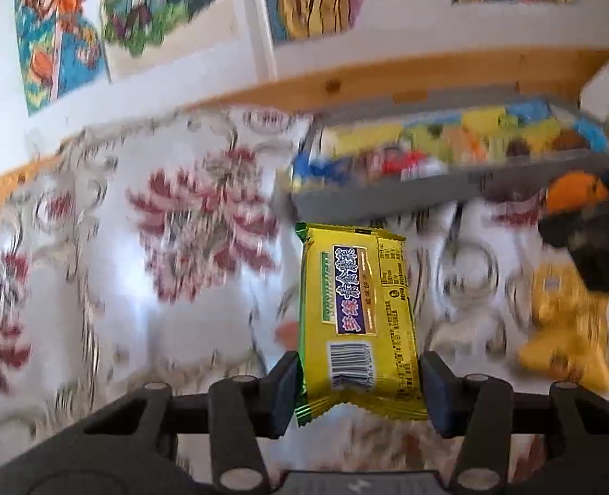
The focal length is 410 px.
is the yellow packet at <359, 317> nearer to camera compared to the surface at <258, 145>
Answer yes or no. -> Yes.
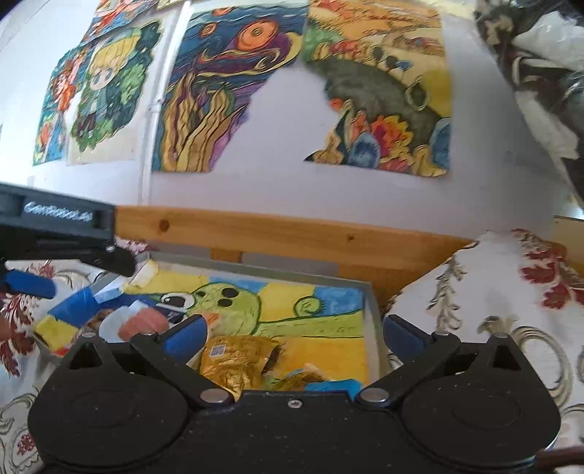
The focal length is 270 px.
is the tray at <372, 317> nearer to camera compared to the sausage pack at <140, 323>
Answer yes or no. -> No.
